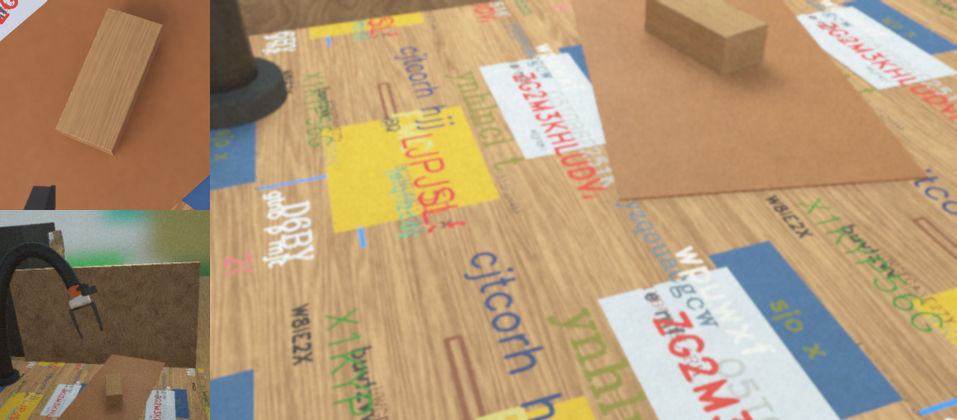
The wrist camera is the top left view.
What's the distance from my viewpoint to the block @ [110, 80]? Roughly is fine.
It's about 30cm away.
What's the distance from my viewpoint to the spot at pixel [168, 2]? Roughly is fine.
It's about 35cm away.
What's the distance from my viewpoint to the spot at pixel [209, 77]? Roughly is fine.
It's about 33cm away.
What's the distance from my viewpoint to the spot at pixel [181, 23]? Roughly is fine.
It's about 34cm away.
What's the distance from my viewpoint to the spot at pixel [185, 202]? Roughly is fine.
It's about 31cm away.
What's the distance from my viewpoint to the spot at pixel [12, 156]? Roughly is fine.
It's about 33cm away.
